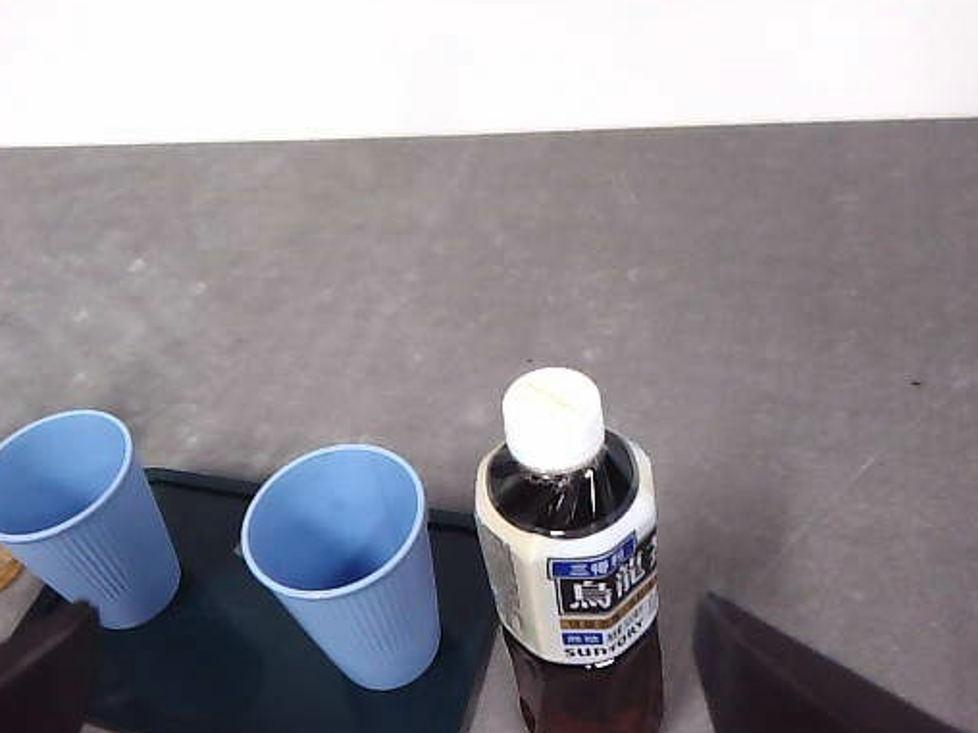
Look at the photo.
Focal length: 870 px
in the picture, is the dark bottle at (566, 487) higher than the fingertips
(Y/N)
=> Y
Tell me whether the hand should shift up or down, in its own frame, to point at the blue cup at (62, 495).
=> down
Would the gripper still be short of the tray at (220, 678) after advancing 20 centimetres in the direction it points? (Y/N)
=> Y
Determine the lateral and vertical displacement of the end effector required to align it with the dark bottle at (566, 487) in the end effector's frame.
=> right 5.3 centimetres, then down 4.8 centimetres
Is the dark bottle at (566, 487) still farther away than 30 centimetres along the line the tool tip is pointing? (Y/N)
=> N
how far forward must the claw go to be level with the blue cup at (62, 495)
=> 32.3 centimetres
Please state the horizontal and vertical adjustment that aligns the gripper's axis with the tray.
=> left 9.2 centimetres, then down 22.0 centimetres
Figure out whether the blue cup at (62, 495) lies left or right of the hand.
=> left
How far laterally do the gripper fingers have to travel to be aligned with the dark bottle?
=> right 5.3 centimetres
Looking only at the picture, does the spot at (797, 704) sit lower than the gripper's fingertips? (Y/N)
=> Y
